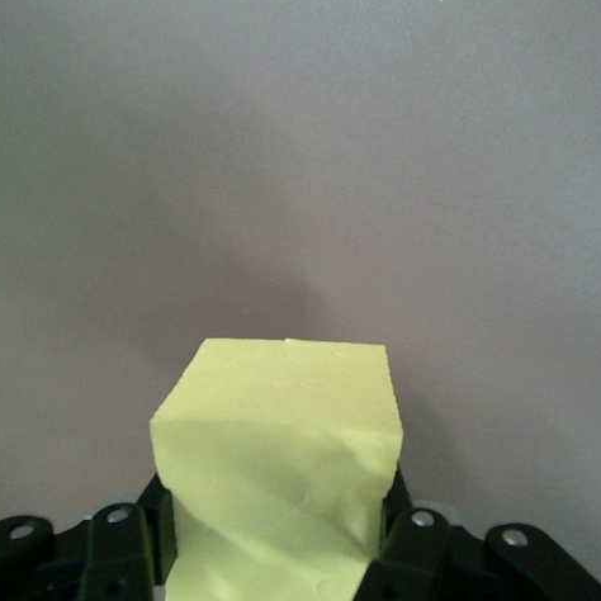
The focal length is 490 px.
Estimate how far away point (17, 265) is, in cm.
28.0
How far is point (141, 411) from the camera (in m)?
0.29
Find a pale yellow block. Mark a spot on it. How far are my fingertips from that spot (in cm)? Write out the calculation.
Where the fingertips would meet: at (283, 487), depth: about 16.4 cm
Pale yellow block: at (275, 435), depth: about 11.9 cm
Ahead = object depth - fingertip depth = 11.9 - 16.4 = -4.5 cm
Right of the fingertips: about 0.1 cm
Down from the fingertips: about -3.0 cm
Total distance = sqrt(ahead^2 + right^2 + down^2) = sqrt((-4.5)^2 + 0.1^2 + (-3.0)^2) = 5.4 cm
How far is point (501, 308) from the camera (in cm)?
23.8
